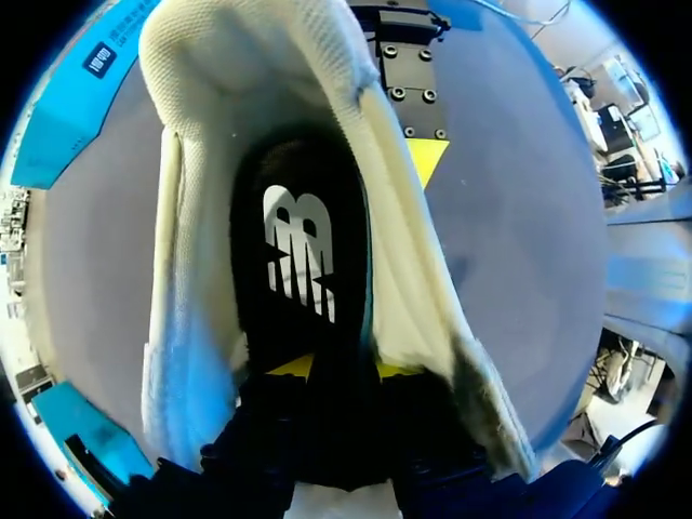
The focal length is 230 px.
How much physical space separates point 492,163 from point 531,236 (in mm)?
63

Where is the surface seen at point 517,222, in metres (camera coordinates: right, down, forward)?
(0.128, -0.032, 0.132)

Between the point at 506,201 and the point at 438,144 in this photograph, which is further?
the point at 506,201

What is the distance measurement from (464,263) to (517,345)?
0.293ft

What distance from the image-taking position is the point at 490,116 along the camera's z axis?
128mm

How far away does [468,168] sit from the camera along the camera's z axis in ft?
0.426

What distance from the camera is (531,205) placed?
0.131 meters

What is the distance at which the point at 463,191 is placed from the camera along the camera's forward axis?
0.428 ft

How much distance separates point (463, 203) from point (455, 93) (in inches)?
3.83

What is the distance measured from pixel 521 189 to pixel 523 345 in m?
0.125

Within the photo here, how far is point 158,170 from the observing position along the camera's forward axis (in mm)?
127

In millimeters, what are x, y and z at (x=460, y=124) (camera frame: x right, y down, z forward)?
(85, -102, 128)

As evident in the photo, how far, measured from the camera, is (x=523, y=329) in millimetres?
135

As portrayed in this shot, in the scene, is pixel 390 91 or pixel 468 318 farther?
pixel 468 318

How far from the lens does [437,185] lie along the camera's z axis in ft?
0.426

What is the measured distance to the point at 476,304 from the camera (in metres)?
0.133

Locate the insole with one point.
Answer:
[304, 249]
